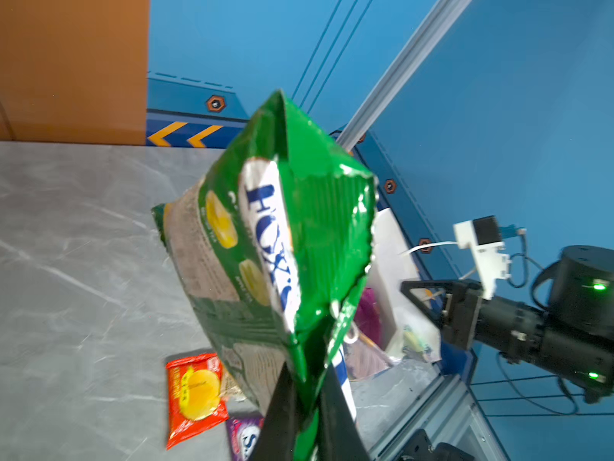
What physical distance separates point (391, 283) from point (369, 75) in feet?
1.869

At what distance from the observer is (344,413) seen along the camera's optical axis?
0.226 ft

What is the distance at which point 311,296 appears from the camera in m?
0.071

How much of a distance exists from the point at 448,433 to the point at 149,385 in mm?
646

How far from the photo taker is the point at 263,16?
1.536ft

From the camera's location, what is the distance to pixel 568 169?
0.490 metres

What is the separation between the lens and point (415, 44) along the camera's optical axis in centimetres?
65.2

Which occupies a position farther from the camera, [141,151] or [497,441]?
[497,441]

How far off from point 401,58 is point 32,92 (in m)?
0.781

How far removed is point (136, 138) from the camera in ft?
1.852

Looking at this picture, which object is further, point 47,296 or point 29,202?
point 29,202

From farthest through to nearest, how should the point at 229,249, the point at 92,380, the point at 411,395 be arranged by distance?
the point at 411,395, the point at 92,380, the point at 229,249

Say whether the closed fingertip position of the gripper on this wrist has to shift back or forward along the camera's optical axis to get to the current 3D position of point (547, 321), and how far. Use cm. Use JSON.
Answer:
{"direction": "forward", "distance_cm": 17.3}

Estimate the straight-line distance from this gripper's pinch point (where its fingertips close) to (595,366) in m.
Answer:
0.313

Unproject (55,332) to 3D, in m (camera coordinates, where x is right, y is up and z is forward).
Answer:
(-0.351, -0.134, 0.365)

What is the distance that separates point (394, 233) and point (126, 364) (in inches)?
17.31

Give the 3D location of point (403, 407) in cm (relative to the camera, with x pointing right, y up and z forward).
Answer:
(21.7, -36.8, 58.2)

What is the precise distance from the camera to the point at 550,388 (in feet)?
1.841

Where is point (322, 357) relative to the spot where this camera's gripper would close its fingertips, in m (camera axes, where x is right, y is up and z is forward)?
(0.005, 0.016, -0.022)

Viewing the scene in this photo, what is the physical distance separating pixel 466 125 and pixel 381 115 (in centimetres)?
25.0

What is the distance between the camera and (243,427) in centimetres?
40.0

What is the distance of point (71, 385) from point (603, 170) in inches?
35.40

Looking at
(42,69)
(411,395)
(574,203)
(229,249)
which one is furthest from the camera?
(411,395)

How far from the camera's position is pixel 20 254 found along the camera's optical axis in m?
0.384

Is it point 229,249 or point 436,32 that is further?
point 436,32

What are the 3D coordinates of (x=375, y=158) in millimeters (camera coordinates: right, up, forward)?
(222, 219, 826)

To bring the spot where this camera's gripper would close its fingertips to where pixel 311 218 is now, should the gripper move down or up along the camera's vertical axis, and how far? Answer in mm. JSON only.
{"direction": "up", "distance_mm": 52}
